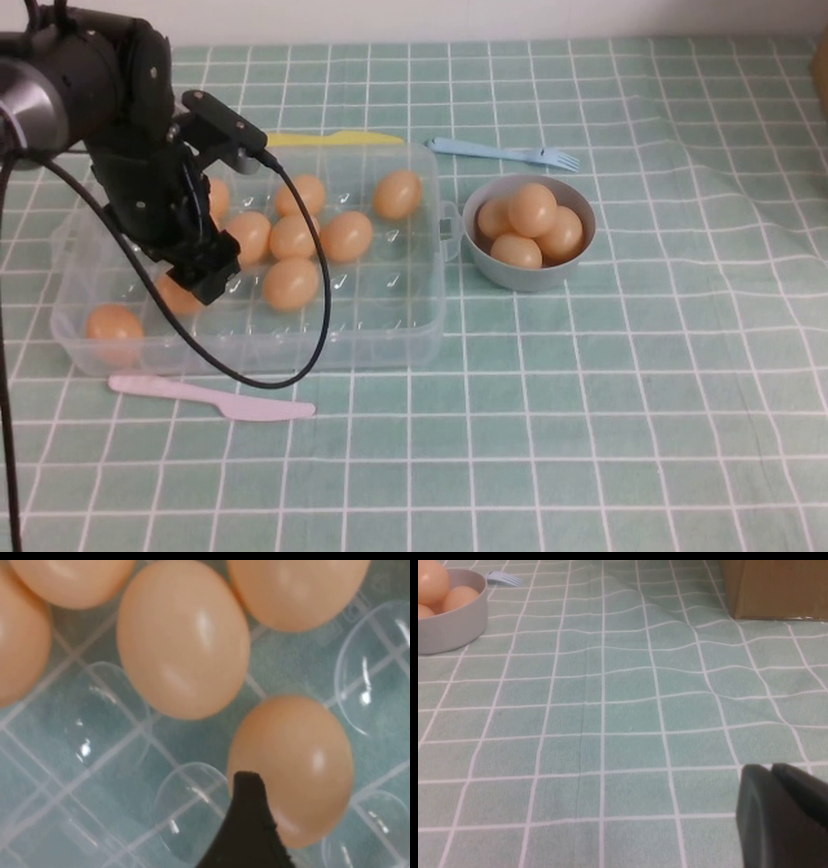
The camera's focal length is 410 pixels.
1. Depth difference? the surface at (54, 764) vs. the egg located at (295, 766).
6.6 cm farther.
2. Depth difference? the surface at (406, 711) vs. the surface at (339, 570).
5.3 cm farther.
3. Depth difference? the surface at (68, 814) vs. the surface at (291, 764).
7.3 cm farther.
4. If I'm looking through this camera, how far away is the surface at (321, 663)?
Close to 16.7 cm.
